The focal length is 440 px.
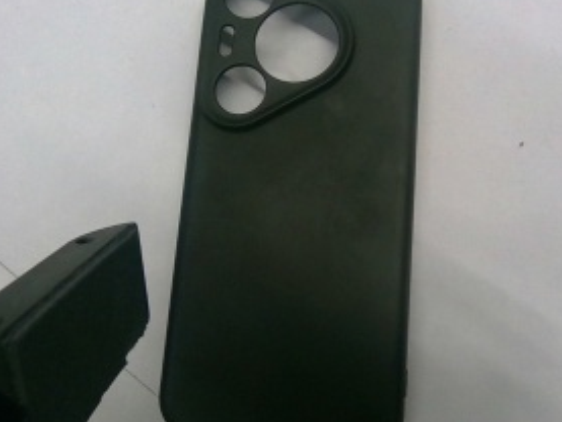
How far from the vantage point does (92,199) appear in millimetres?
169

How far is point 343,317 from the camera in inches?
5.49

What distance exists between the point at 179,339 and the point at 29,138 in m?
0.098

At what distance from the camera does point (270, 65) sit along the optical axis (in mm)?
165

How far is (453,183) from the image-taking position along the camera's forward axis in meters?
0.147

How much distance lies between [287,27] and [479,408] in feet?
0.489

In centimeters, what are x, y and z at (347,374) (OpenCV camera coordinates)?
(2.1, 5.2, 13.7)

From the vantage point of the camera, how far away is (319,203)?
5.83 inches

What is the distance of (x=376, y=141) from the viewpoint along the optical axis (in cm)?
14.8

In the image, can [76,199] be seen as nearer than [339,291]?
No

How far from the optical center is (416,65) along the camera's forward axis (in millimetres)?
152

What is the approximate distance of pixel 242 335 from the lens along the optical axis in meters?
0.146

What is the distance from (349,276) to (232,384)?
0.052 metres

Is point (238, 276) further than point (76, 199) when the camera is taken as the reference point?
No

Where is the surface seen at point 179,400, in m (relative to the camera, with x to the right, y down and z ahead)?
(-0.033, 0.062, 0.147)

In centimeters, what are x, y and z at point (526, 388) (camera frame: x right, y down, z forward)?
(7.8, 5.6, 13.2)

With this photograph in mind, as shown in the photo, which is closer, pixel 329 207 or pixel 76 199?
pixel 329 207

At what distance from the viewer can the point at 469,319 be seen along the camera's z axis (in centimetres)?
13.9

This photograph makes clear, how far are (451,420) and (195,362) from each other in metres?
0.085

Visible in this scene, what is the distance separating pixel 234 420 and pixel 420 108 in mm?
123
